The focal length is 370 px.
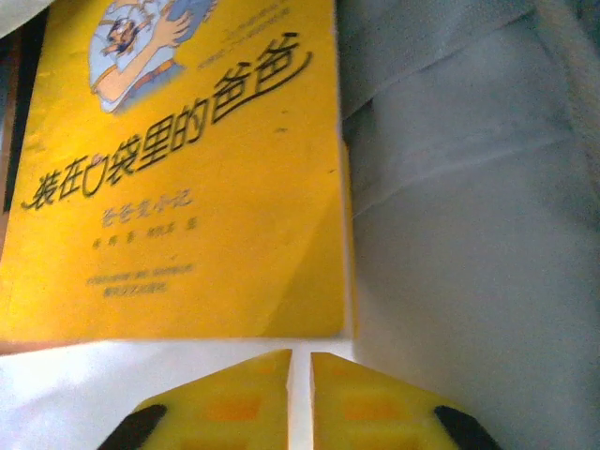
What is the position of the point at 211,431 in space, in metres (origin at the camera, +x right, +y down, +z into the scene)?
(-0.014, 0.033, 0.059)

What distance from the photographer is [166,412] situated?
0.063 m

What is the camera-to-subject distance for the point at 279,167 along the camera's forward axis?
0.320 feet

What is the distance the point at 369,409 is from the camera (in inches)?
2.74

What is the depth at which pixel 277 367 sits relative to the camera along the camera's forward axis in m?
0.080

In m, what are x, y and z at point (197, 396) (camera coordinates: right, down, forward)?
(-0.019, 0.031, 0.068)

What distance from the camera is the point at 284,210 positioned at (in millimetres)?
95

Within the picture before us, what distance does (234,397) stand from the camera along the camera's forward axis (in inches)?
2.80

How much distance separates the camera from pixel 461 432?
57mm

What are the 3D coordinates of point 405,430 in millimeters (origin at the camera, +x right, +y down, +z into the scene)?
(17, 32, 58)

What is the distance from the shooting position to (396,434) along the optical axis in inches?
2.29

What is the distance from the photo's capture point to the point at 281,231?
3.70 inches
